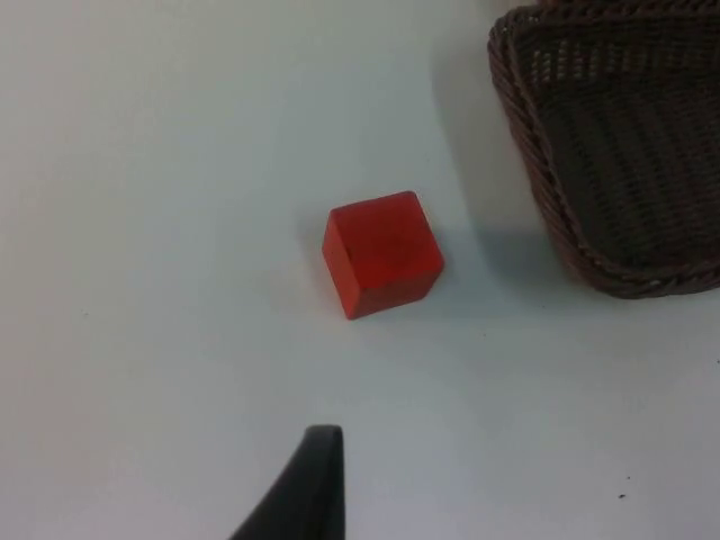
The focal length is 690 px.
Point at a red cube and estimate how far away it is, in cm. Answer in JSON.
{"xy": [384, 258], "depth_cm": 35.8}
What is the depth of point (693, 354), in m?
0.419
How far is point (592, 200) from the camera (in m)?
0.434
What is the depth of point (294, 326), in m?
0.388
